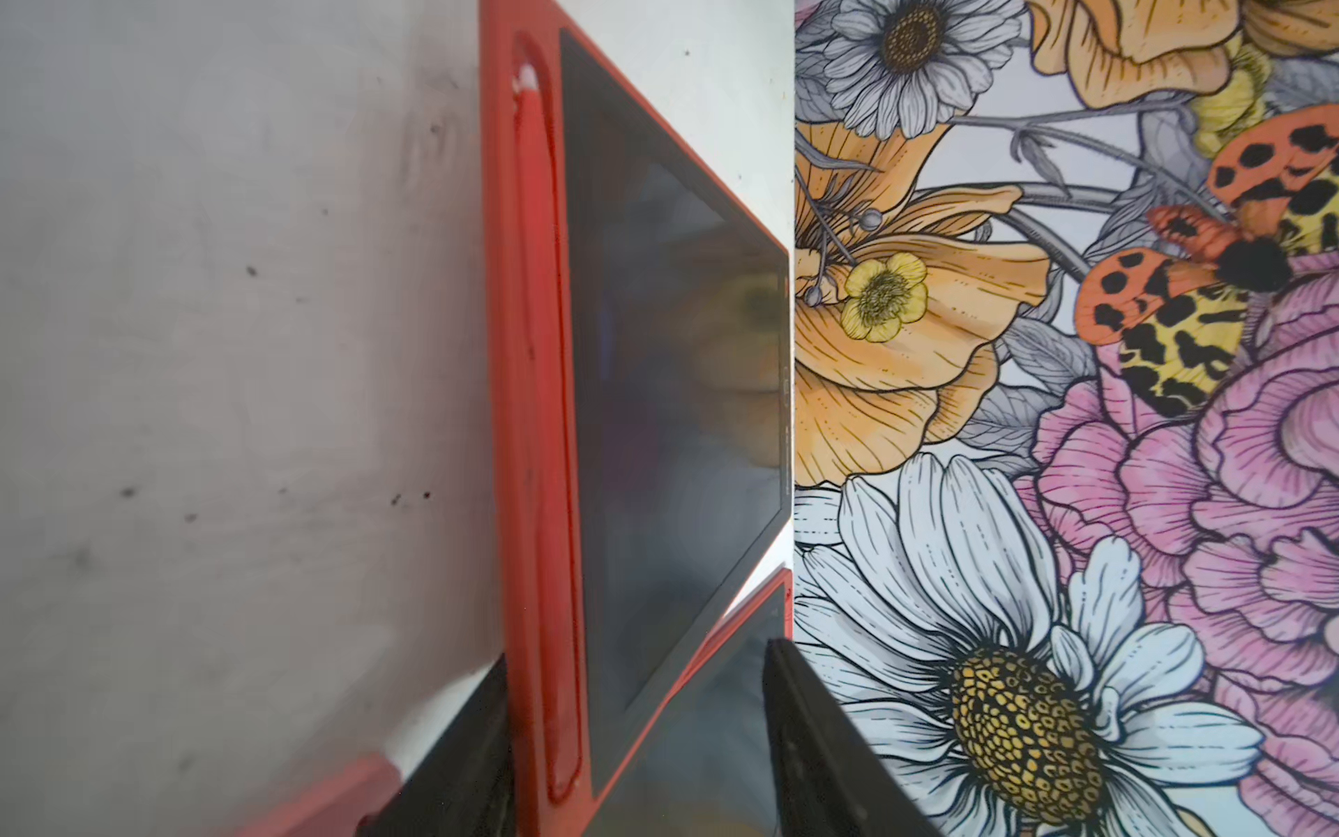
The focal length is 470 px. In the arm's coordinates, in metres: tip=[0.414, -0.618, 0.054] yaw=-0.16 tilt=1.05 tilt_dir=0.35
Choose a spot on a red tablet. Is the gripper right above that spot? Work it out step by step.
Red tablet: pixel (639, 300)
Going straight down, the gripper lands at: (599, 648)
Offset right in the image: about 0.016 m
Offset up in the image: about 0.074 m
Image right, in the arm's axes = (cos(yaw), sin(yaw)) = (cos(-0.16), sin(-0.16)) = (0.987, -0.159)
Image up, in the arm's axes = (-sin(yaw), cos(yaw)) = (0.159, 0.987)
Move = offset right * image right + offset up * image up = 0.016 * (0.987, -0.159) + 0.074 * (0.159, 0.987) = (0.028, 0.070) m
New position = tip + move = (0.414, -0.618) + (0.028, 0.070) = (0.442, -0.548) m
Distance to move = sqrt(0.028^2 + 0.070^2) = 0.075 m
Lined up (within 0.02 m)? 0.075 >= 0.02, so no
